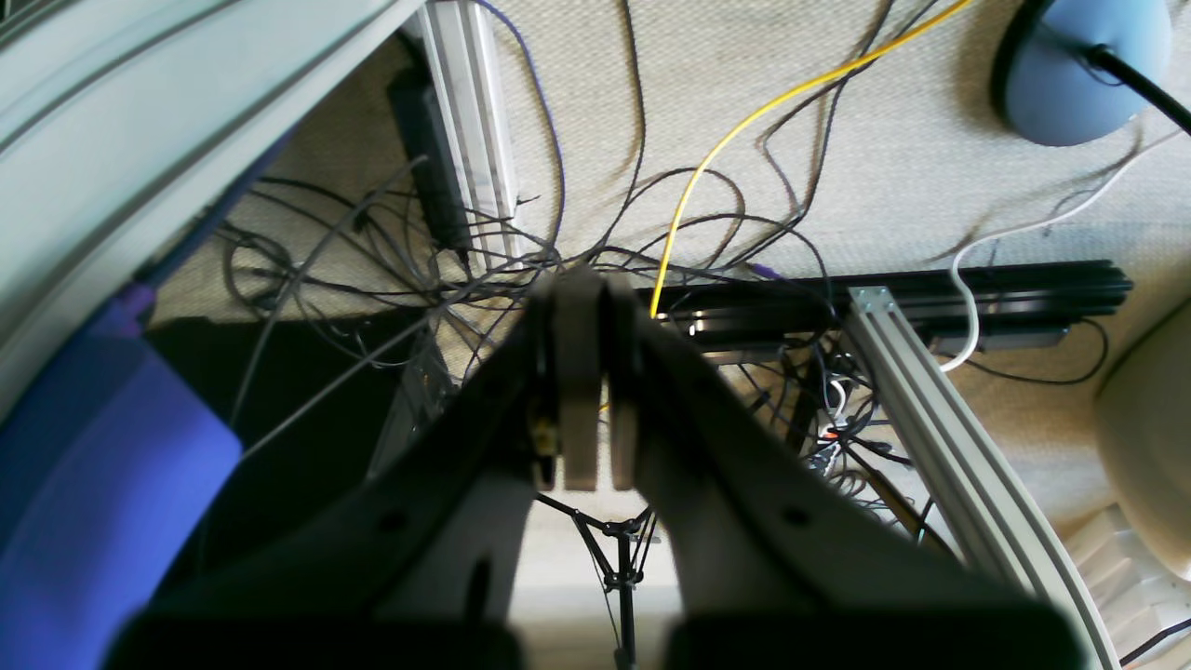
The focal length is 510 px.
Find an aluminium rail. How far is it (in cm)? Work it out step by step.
Pixel: (931, 420)
Opposite edges: (939, 509), (1008, 464)
Size in pixels = √((1008 - 939)² + (509 - 464)²) = 82 px
Actual size ≈ 8.9 cm
Depth = focal length × actual size / size in pixels = 510 × 8.9 / 82 = 55.4 cm
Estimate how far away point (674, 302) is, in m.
0.782
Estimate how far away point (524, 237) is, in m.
0.714
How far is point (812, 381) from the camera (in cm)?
84.2
